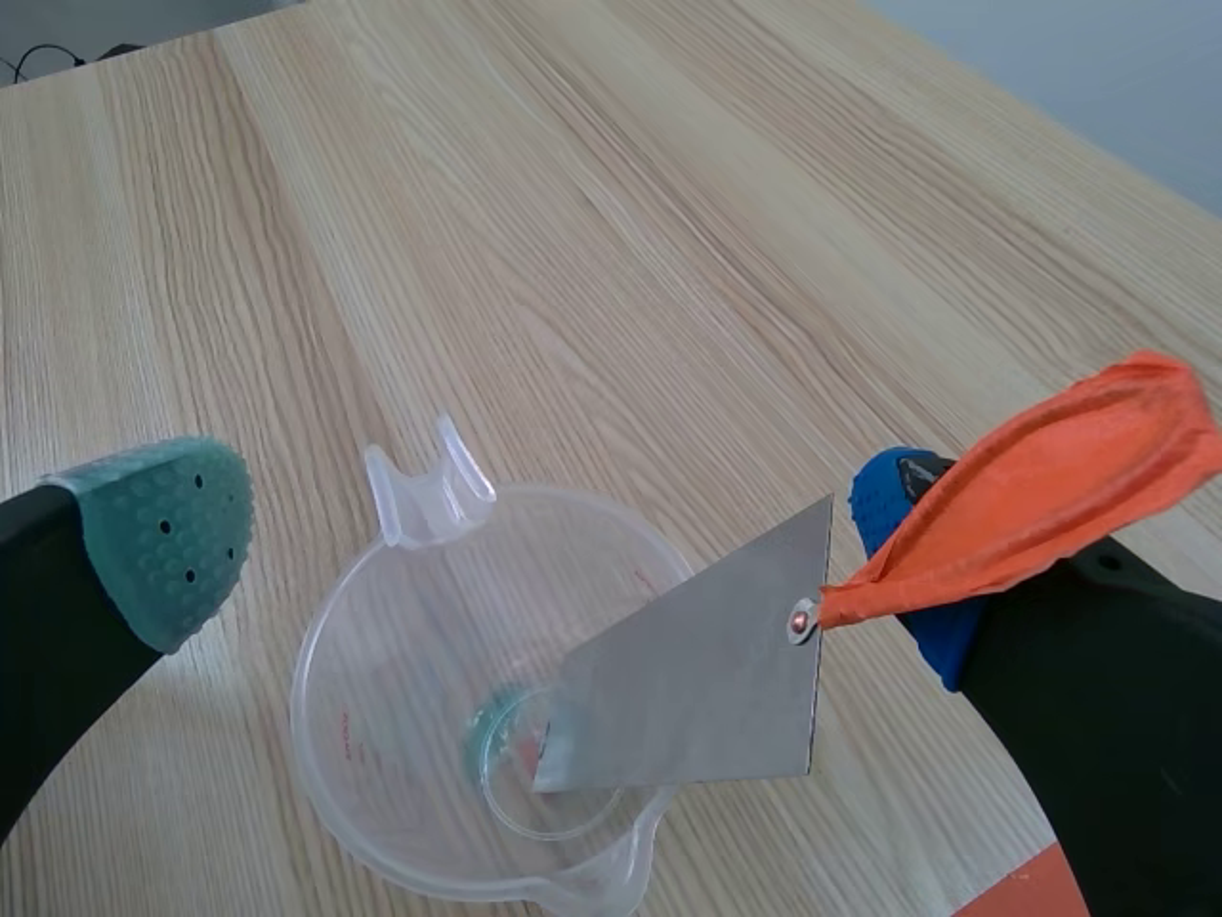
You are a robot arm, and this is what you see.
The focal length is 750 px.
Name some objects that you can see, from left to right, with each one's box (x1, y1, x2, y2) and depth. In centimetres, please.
- clear plastic measuring cup: [290, 416, 689, 917], 20.4 cm
- orange flat object: [819, 352, 1222, 629], 8.3 cm

